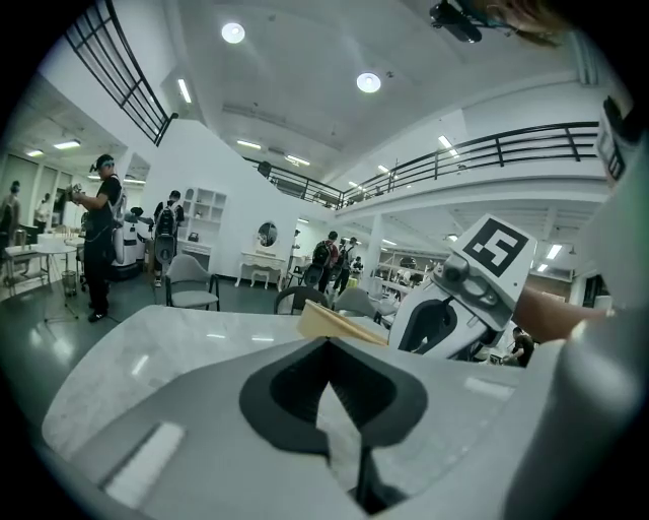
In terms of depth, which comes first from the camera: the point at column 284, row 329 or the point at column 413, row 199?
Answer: The point at column 284, row 329
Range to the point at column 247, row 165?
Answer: 9.5ft
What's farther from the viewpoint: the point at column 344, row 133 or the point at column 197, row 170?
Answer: The point at column 344, row 133
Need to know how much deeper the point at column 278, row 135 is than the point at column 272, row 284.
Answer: 5.2ft
